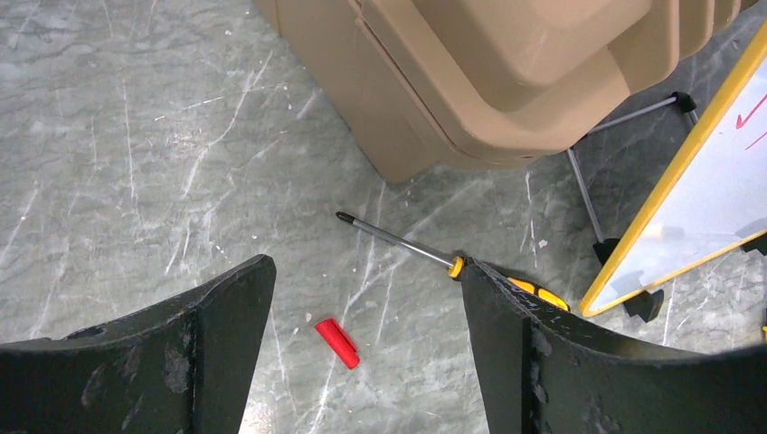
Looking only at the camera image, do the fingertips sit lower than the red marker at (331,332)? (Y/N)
N
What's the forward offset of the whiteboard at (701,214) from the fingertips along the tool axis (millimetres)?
Around 75 mm
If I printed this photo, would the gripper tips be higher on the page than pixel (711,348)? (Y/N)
Y
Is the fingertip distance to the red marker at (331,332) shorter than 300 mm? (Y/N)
Y
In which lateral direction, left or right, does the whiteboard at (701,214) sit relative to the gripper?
Right
